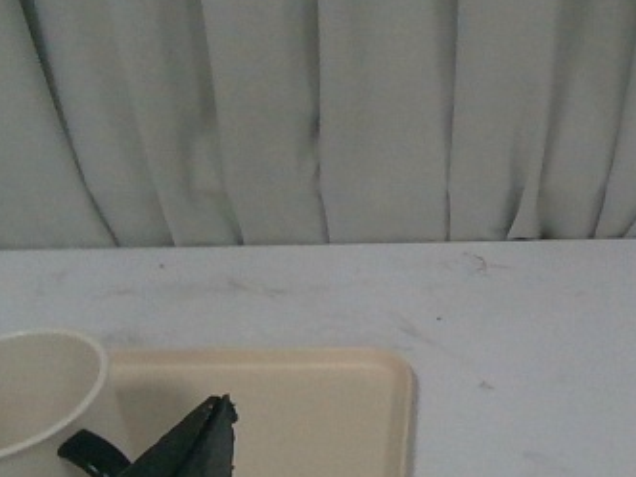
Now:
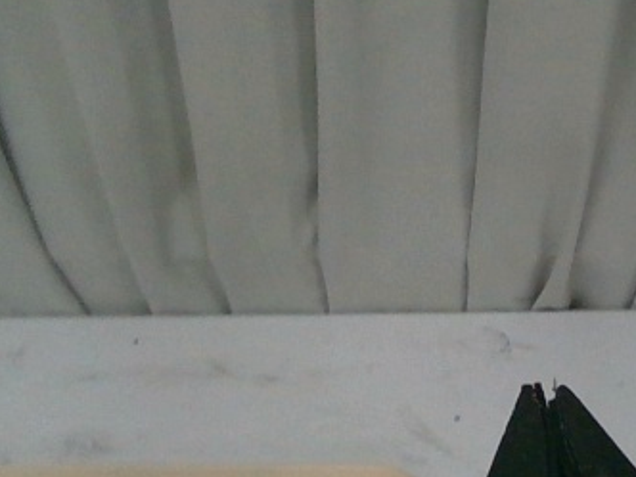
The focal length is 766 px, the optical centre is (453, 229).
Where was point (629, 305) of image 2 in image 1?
[592, 235]
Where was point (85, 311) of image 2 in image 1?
[115, 243]
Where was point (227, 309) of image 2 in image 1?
[239, 240]
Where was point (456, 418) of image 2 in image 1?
[438, 319]
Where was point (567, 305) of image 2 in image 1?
[538, 235]
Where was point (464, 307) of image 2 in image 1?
[447, 237]
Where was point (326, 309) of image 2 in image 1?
[327, 239]
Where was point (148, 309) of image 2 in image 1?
[171, 241]
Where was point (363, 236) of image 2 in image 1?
[358, 169]
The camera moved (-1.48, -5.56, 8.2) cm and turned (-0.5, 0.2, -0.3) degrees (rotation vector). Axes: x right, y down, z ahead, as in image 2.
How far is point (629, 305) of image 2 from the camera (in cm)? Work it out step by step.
Match in image 1: (592, 235)
Lens distortion: small
With the camera's turn undone = (592, 235) rotated by (0.5, -0.2, 0.3) degrees = (589, 229)
Shift in y = 229 - 305 = -76 px
Pixels from centre = 229 - 229 = 0 px
Depth = (focal length * move down - pixels from centre * move ahead) / shift = (766 * (-5.56) - 0 * 8.2) / (-76) = (-4258.96 - 0) / (-76) = -4258.96 / (-76) = 56.0 cm
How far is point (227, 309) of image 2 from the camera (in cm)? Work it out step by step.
Match in image 1: (239, 240)
Lens distortion: small
With the camera's turn undone = (239, 240) rotated by (0.5, -0.2, 0.3) degrees = (236, 232)
Shift in y = 232 - 309 = -77 px
Pixels from centre = 232 - 229 = 3 px
Depth = (focal length * move down - pixels from centre * move ahead) / shift = (766 * (-5.56) - 3 * 8.2) / (-77) = (-4258.96 - 24.6) / (-77) = -4283.56 / (-77) = 55.6 cm
